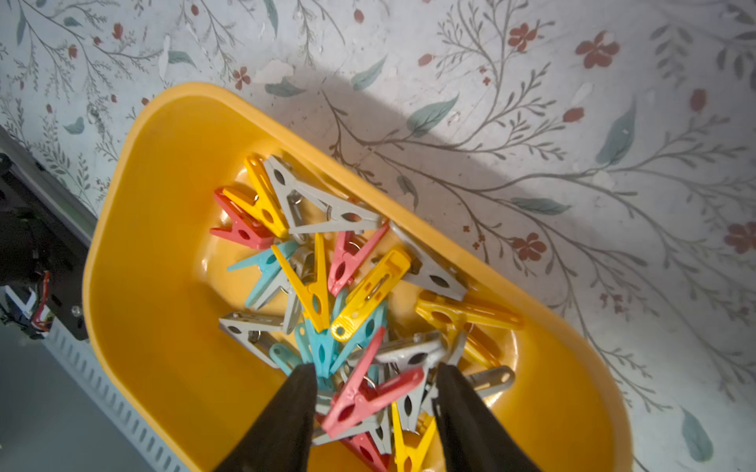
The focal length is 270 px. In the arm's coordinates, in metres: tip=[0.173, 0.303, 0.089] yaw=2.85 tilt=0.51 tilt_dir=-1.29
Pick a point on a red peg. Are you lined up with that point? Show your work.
Red peg: pixel (371, 399)
Going straight down, the gripper lands at: (409, 314)
Offset right in the image ≈ -0.013 m
Offset up in the image ≈ -0.032 m
Image right, in the arm's axes = (cos(yaw), sin(yaw)) = (cos(2.85), sin(2.85)) = (-0.958, 0.287)
Image up, in the arm's axes = (-sin(yaw), cos(yaw)) = (-0.287, -0.958)
Move = offset right · image right + offset up · image up = -0.013 · (-0.958, 0.287) + (-0.032) · (-0.287, -0.958) = (0.022, 0.027) m
Target = tip + move = (0.173, 0.303) + (0.022, 0.027) = (0.195, 0.330) m
Length of the move = √(0.022² + 0.027²) = 0.035 m
Lined up (within 0.02 m)? 0.035 ≥ 0.02, so no
